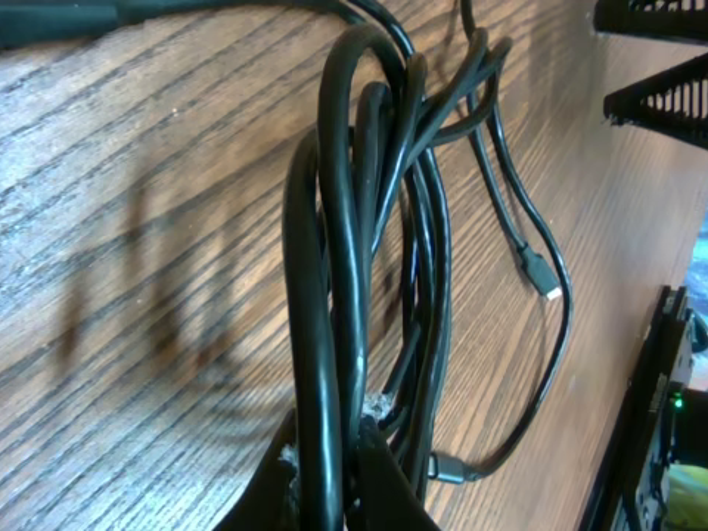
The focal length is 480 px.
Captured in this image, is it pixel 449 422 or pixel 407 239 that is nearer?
pixel 407 239

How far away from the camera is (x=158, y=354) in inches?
4.68

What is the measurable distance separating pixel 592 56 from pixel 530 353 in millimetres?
205

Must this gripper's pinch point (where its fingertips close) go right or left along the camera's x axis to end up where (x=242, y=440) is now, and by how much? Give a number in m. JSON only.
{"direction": "left", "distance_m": 0.029}

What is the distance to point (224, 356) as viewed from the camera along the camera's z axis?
133 millimetres

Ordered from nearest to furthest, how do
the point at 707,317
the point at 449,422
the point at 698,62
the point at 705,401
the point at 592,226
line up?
the point at 449,422
the point at 698,62
the point at 592,226
the point at 705,401
the point at 707,317

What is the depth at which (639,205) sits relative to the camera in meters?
0.429

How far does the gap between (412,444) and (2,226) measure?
0.489 ft

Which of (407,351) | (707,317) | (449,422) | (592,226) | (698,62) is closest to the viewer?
(407,351)

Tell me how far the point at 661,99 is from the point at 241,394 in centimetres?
31.9

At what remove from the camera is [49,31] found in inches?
3.75

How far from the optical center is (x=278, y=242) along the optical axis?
0.144 meters

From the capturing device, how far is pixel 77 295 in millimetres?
104

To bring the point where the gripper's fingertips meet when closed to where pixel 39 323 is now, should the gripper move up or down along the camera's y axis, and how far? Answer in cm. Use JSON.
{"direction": "up", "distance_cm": 2.2}

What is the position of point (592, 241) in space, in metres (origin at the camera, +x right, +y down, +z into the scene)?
(0.169, -0.017, 0.343)

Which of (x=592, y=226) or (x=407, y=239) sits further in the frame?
(x=592, y=226)

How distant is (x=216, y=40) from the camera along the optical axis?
0.125 meters

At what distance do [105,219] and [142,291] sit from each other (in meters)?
0.019

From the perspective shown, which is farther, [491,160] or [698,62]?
[698,62]

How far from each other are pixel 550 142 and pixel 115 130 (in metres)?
0.248

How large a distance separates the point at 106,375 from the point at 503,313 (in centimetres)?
19.7

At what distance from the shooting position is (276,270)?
14.4cm

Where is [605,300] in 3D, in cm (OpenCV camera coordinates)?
(19.3, 2.7, 37.2)

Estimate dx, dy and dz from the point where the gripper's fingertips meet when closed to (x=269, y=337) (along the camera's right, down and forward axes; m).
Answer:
(-0.022, -0.012, 0.049)

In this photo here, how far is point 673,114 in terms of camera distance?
30.0 centimetres

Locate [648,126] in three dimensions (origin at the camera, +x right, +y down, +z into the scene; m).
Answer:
(0.187, -0.089, 0.308)

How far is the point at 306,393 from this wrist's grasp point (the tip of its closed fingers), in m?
0.027
